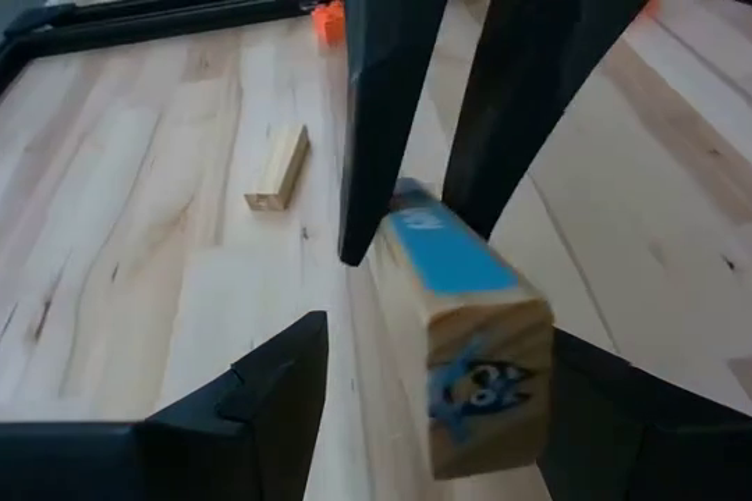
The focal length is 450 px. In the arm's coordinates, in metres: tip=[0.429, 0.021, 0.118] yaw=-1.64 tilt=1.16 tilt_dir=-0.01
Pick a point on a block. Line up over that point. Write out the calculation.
Block: pixel (270, 194)
Spot straight below the gripper: (413, 333)
Gap right in the image ≈ -0.087 m
Gap up in the image ≈ 0.174 m
Image right, in the arm's axes = (cos(yaw), sin(yaw)) = (cos(-1.64), sin(-1.64)) = (-0.069, -0.998)
Image up, in the arm's axes = (-sin(yaw), cos(yaw)) = (0.998, -0.069)
Move = gap right × image right + gap up × image up = -0.087 × (-0.069, -0.998) + 0.174 × (0.998, -0.069) = (0.180, 0.075) m
New position = tip + move = (0.429, 0.021) + (0.180, 0.075) = (0.609, 0.096) m
Length of the move = √(0.180² + 0.075²) = 0.195 m
Already lined up (within 0.02 m)? 0.195 ≥ 0.02, so no
